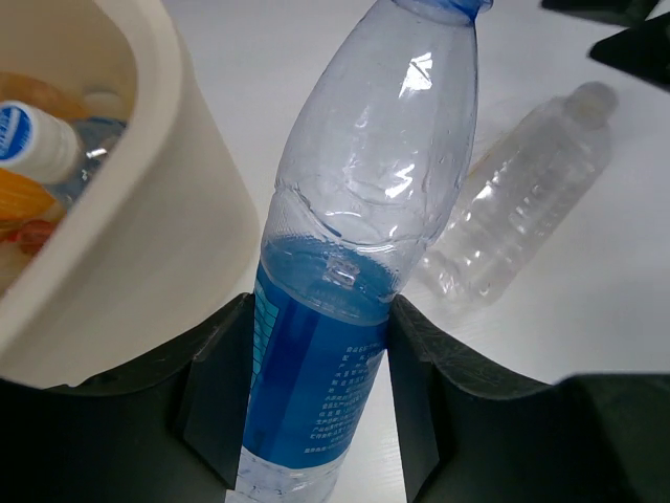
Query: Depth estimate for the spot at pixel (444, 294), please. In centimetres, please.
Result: 38.3cm.
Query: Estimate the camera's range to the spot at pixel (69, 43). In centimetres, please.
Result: 25.3cm.
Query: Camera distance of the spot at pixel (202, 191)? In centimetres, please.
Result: 17.4cm.
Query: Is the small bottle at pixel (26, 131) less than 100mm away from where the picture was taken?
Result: No.
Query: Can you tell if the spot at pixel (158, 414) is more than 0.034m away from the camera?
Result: Yes.
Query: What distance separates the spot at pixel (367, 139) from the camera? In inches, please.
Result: 6.2in.
